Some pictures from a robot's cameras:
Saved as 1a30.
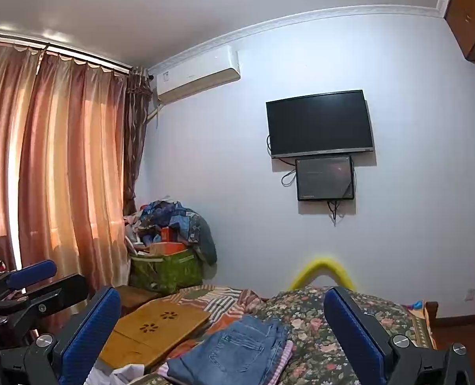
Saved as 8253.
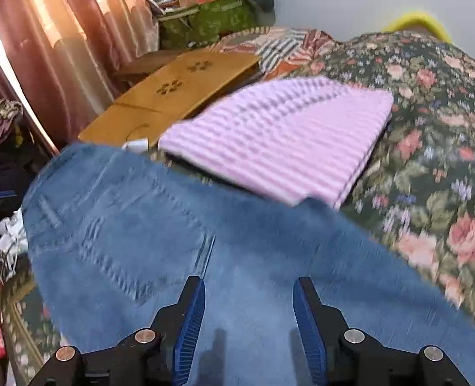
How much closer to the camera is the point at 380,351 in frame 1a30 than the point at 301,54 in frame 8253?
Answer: 0.79 metres.
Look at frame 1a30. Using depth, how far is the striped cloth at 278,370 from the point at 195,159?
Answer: 1.87 metres.
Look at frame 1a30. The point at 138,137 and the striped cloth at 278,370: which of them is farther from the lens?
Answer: The point at 138,137.
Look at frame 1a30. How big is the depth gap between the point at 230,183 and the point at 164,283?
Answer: 0.30 metres.
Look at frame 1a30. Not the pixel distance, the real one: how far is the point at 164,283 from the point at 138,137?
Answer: 1.44 metres.
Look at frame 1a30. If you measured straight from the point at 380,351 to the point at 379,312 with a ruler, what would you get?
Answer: 0.83 metres.
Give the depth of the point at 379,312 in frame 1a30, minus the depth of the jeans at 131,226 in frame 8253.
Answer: 0.42 metres.
